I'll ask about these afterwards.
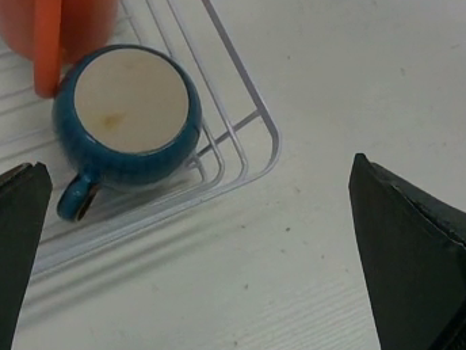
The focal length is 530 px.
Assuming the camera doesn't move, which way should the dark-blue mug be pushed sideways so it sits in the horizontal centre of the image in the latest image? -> Right.
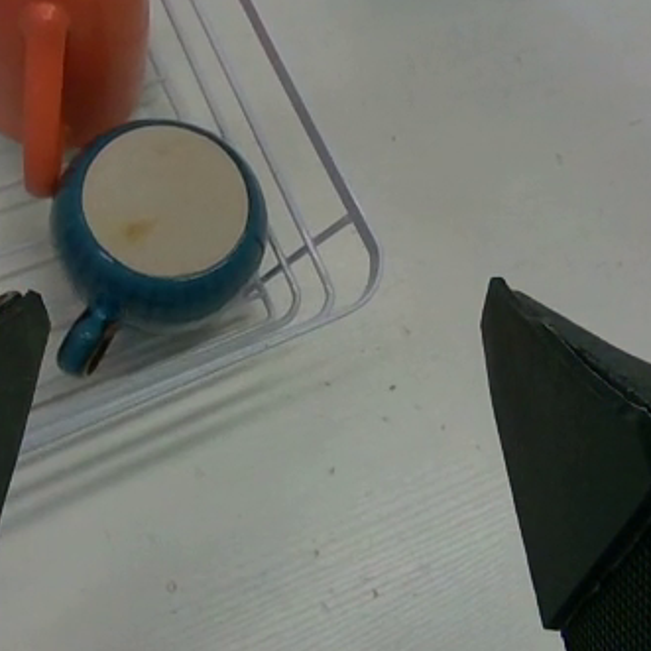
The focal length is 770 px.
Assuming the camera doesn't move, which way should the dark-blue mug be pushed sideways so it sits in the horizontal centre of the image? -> Right.
